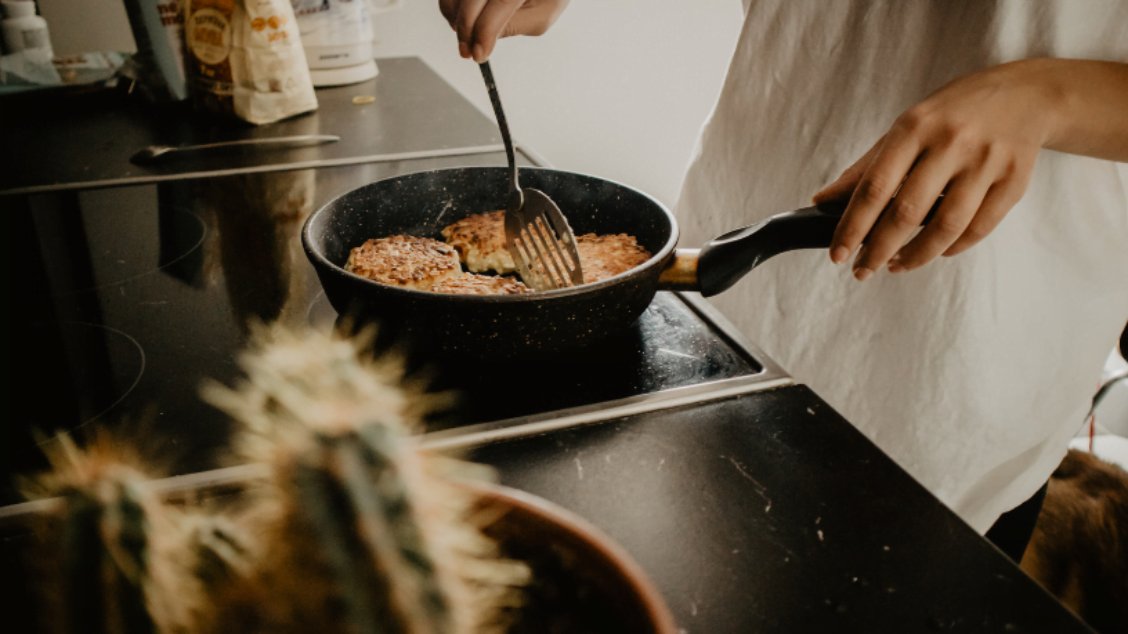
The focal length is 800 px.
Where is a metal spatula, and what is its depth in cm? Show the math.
Pixel: (535, 223)
Opposite edges: (480, 65), (557, 286)
Apparent span = √((557 - 480)² + (286 - 65)²) = 234 px
Physical span ≈ 18.9 cm
Depth = focal length · physical span / apparent span = 800 · 18.9 / 234 = 64.6 cm
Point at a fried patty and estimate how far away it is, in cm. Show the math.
Pixel: (404, 261)
Opposite edges: (349, 258), (461, 267)
Apparent span = √((461 - 349)² + (267 - 258)²) = 112 px
Physical span ≈ 8.8 cm
Depth = focal length · physical span / apparent span = 800 · 8.8 / 112 = 62.9 cm
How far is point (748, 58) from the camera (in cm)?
83.5
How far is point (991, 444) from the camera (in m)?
0.753
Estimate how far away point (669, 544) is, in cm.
40.5
